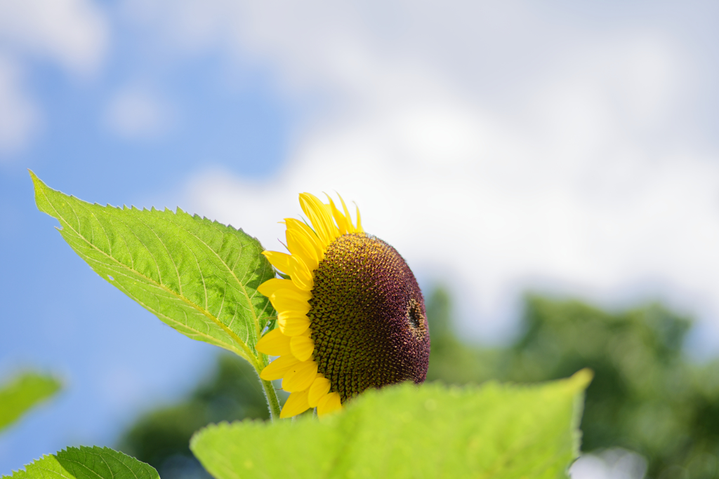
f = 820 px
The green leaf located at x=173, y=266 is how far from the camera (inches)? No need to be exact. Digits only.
19

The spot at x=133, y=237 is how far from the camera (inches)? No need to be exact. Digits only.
19

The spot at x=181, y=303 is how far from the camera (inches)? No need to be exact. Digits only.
20

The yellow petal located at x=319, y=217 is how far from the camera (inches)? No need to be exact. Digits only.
22

